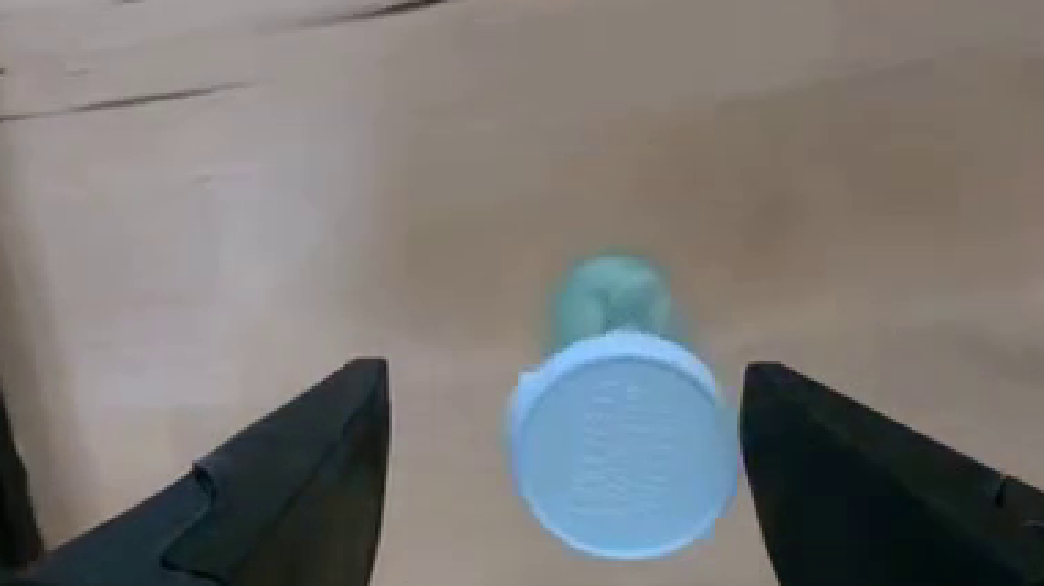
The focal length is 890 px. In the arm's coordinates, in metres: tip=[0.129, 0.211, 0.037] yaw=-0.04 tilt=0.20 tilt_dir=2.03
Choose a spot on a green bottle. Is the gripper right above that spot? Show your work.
Green bottle: at (615, 412)
Where the gripper would land: (583, 405)
Gap right in the picture ≈ 0.004 m
Gap up in the picture ≈ 0.002 m
Picture right, in the arm's axes = (cos(yaw), sin(yaw)) = (cos(-0.04), sin(-0.04)) = (0.999, -0.040)
Picture up, in the arm's axes = (-sin(yaw), cos(yaw)) = (0.040, 0.999)
Move = gap right * picture right + gap up * picture up = 0.004 * (0.999, -0.040) + 0.002 * (0.040, 0.999) = (0.004, 0.002) m
New position = tip + move = (0.129, 0.211) + (0.004, 0.002) = (0.133, 0.213) m
Distance to move = sqrt(0.004^2 + 0.002^2) = 0.004 m
Lined up (within 0.02 m)? 0.004 < 0.02, so yes
